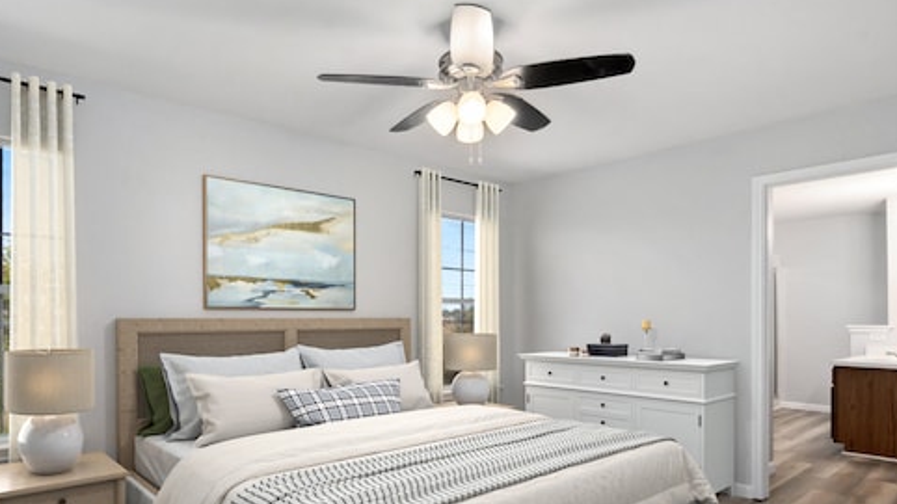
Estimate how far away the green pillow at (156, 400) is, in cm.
328.9
